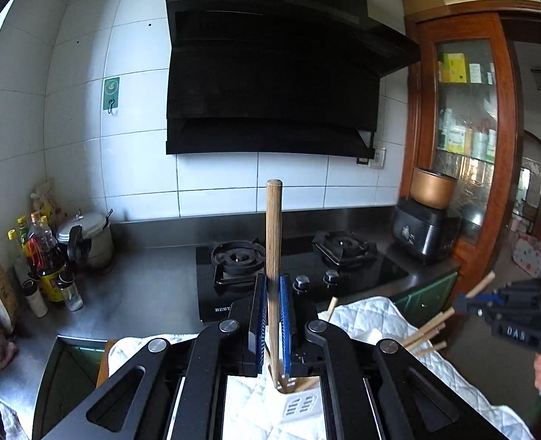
| larger camera distance the range hood at 271,77 or the white slotted utensil holder at 300,403 | range hood |
| viewer distance to pixel 150,219 (cm) | 86.3 |
| camera range to pixel 309,39 (cm) | 63.2 |
| the white slotted utensil holder at 300,403 to the wooden chopstick at 273,234 straight line (cm) | 28.7 |
| the wooden chopstick at 273,234 observed depth (cm) | 11.5 |
| pixel 382,149 depth from viewpoint (cm) | 107.4 |
| the wooden cabinet at 463,128 depth (from camera) (cm) | 78.4 |
| pixel 150,172 depth estimate (cm) | 81.1 |
